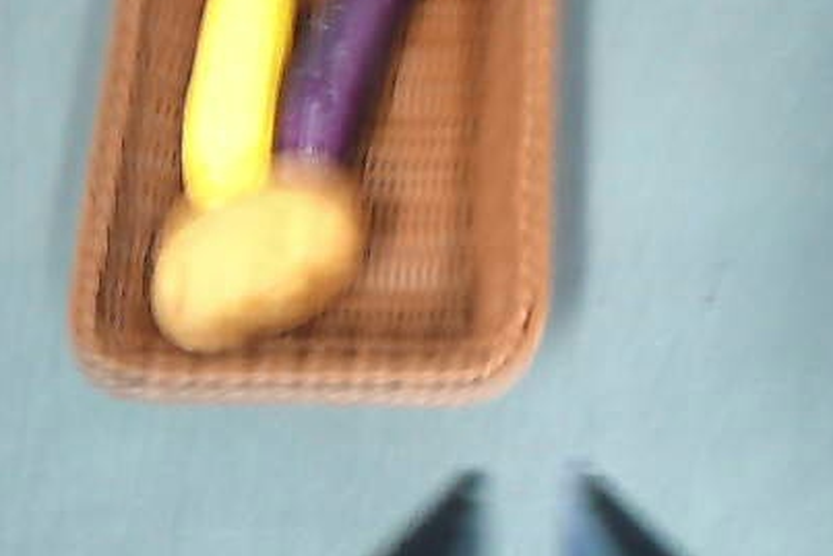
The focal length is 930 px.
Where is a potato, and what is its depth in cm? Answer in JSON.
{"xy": [257, 269], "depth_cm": 38.5}
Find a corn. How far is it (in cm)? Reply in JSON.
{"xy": [238, 63], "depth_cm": 42.8}
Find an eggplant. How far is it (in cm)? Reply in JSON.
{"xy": [360, 23], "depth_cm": 43.6}
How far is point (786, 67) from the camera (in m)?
0.495
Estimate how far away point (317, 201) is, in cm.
39.8
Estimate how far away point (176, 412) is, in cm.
43.6
